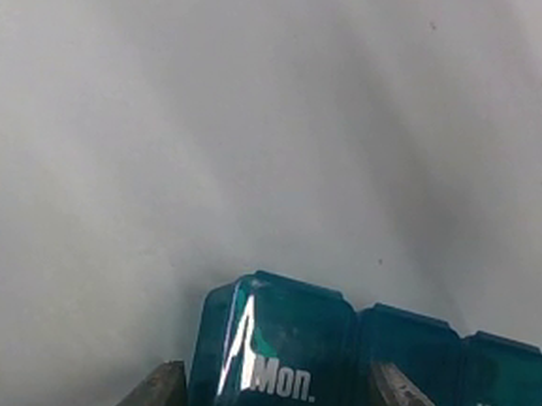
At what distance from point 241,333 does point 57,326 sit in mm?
38

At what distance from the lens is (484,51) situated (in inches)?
8.58

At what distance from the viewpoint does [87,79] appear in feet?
0.53

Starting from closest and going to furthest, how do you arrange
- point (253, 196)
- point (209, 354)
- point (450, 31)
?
point (209, 354)
point (253, 196)
point (450, 31)

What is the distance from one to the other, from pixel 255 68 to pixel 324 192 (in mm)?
34

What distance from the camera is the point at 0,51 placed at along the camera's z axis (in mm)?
155

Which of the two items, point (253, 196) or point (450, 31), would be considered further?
point (450, 31)

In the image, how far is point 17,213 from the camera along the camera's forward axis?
0.489 ft

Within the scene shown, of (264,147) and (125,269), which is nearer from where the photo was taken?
(125,269)

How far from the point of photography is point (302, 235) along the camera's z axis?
0.582 ft

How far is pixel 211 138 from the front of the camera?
0.17m

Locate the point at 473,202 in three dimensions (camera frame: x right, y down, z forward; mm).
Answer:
(56, 0, 204)

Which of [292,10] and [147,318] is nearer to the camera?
[147,318]

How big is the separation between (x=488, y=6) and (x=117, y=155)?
0.12m

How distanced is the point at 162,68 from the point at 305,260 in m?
0.06

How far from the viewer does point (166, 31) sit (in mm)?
173

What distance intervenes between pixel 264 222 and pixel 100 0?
61 millimetres

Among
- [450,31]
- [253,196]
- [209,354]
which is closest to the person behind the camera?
[209,354]

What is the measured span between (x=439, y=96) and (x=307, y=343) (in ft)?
0.30

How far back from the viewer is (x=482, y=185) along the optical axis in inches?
8.16

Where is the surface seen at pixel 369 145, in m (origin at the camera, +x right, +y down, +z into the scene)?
(0.026, -0.015, 0.192)

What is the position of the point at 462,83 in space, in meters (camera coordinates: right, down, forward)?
(0.054, -0.033, 0.211)

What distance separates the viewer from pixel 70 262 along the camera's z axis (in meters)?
0.15
